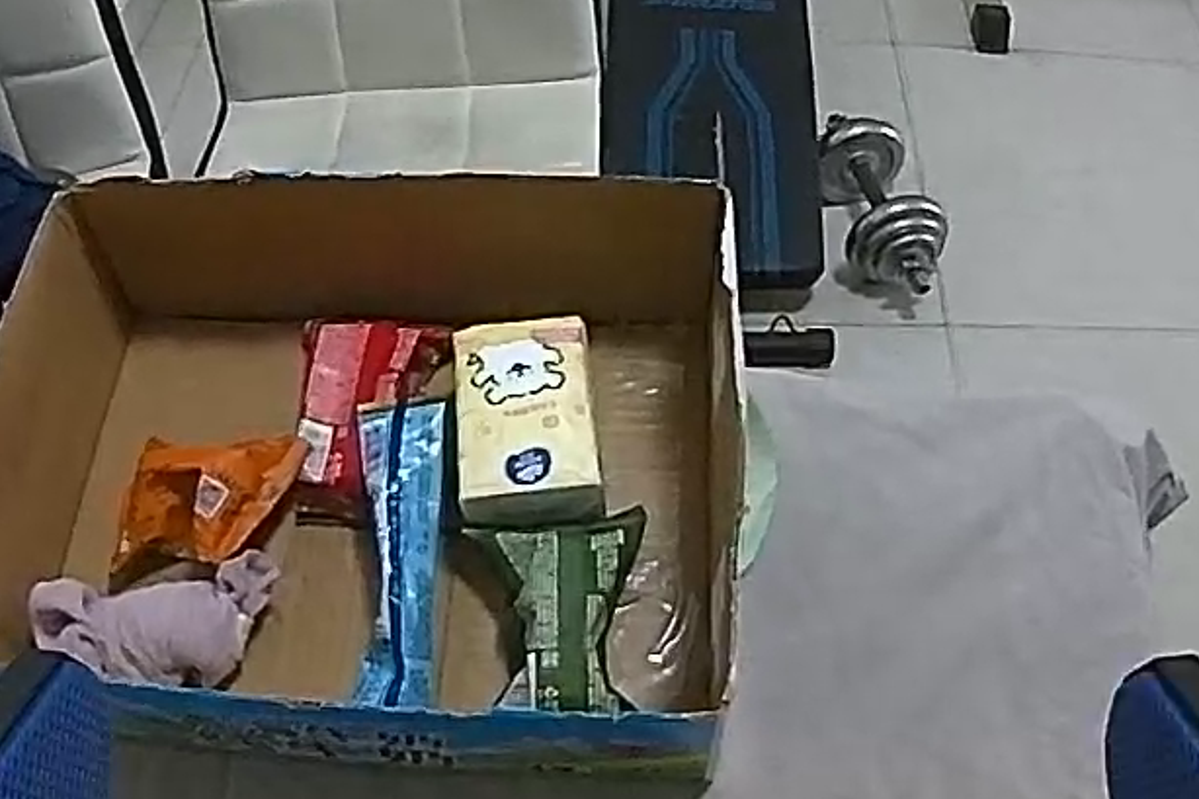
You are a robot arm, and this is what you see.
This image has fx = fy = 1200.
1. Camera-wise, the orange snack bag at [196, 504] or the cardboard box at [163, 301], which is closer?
the orange snack bag
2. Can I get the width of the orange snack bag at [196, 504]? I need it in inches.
approx. 1.9 inches
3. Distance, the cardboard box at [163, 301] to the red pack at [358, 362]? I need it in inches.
approx. 4.8 inches
